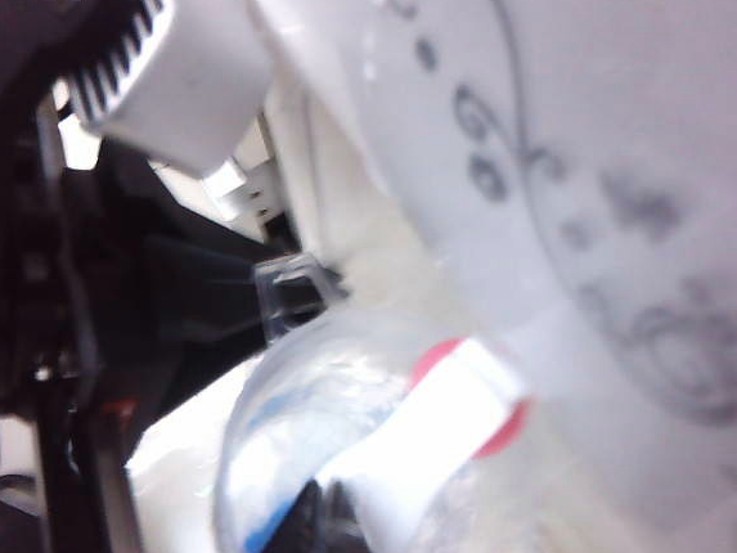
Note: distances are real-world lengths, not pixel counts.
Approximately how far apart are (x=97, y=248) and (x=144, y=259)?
0.013 meters

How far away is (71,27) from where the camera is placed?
0.236 feet

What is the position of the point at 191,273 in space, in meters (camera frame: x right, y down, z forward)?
(-0.045, -0.001, 0.150)

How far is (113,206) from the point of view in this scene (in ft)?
0.474

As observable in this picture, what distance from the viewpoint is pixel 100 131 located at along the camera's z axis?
0.086 metres

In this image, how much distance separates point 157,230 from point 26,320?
0.152ft

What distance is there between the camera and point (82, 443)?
127 millimetres

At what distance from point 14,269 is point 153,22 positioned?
0.203 feet

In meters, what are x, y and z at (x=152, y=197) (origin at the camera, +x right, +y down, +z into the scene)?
(-0.057, -0.021, 0.154)

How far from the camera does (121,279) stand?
0.438ft

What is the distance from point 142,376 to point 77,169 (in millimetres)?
52

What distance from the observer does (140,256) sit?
14.3 cm

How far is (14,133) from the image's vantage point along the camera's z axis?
0.086m

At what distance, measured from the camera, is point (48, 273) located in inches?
4.52

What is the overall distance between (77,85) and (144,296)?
0.218 feet

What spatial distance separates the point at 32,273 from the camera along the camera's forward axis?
0.114 metres

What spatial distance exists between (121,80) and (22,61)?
0.012 m

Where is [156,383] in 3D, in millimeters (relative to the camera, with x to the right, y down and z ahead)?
(-50, 25, 140)
